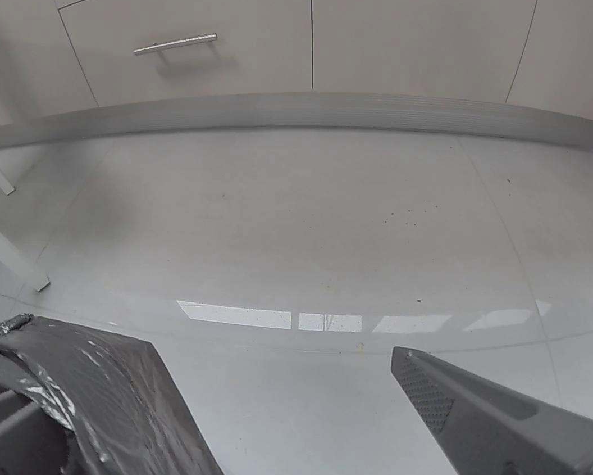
(1) Which is the far one, pixel <181, 164> or pixel <264, 72>?
Solution: pixel <181, 164>
(2) Camera distance of pixel <450, 91>? Report lengths in centimetres. Leave out the unit.
Solution: 46.3
(3) How far from the camera would you say pixel <257, 399> is? Report lengths in centimetres. Leave out the unit.
Solution: 29.9
(4) Compute the depth of pixel <388, 117> in camera coordinates. Report lengths in centimetres. Leave out the unit.
Solution: 57.3
